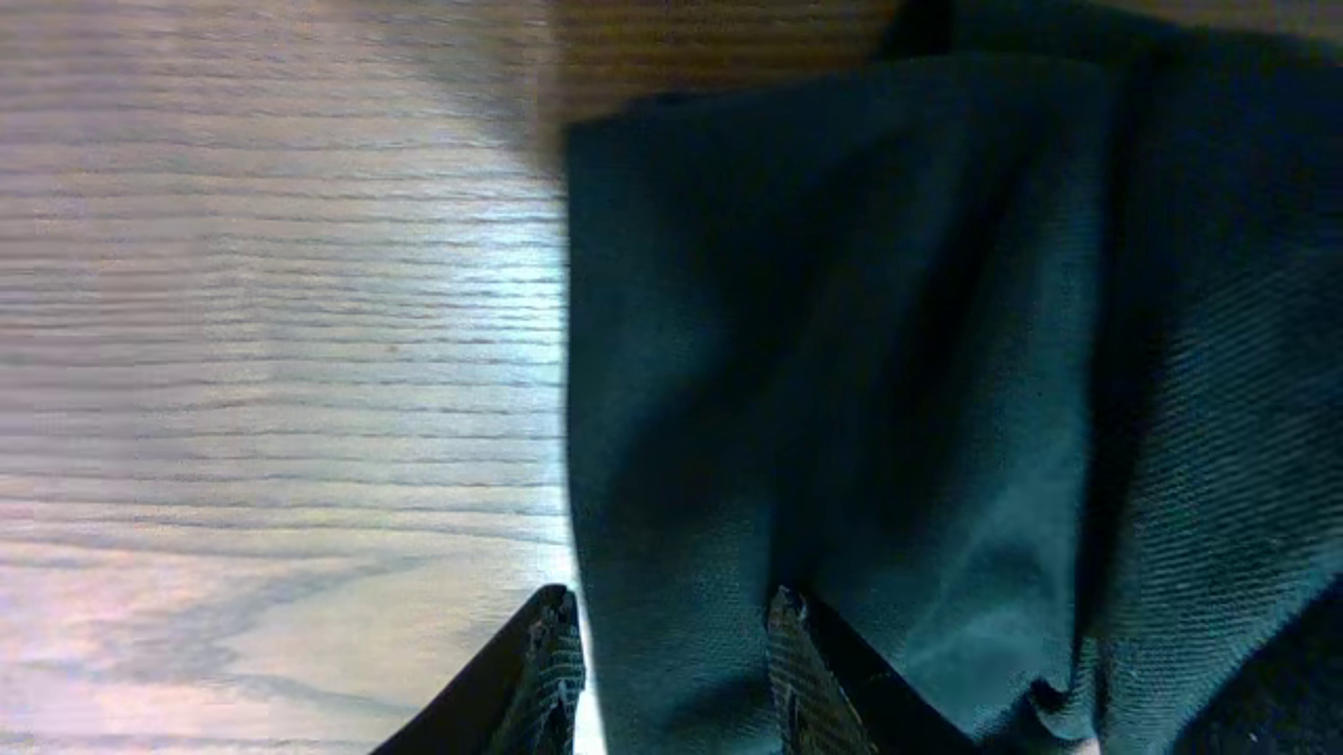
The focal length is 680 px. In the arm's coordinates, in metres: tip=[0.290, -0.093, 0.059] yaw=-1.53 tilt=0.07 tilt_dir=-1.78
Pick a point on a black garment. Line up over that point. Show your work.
Black garment: pixel (957, 313)
Going straight down, the gripper lands at: (661, 497)
Offset right in the picture ≈ 0.049 m
Offset up in the picture ≈ 0.032 m
Picture right, in the arm's axes = (cos(yaw), sin(yaw)) = (cos(-1.53), sin(-1.53)) = (0.041, -0.999)
Picture up, in the arm's axes = (-sin(yaw), cos(yaw)) = (0.999, 0.041)
Move = offset right × picture right + offset up × picture up = 0.049 × (0.041, -0.999) + 0.032 × (0.999, 0.041) = (0.034, -0.048) m
Goal = tip + move = (0.290, -0.093) + (0.034, -0.048) = (0.324, -0.141) m
Distance to move = √(0.034² + (-0.048)²) = 0.059 m
Lined up before moving (within 0.02 m)? 0.059 ≥ 0.02, so no
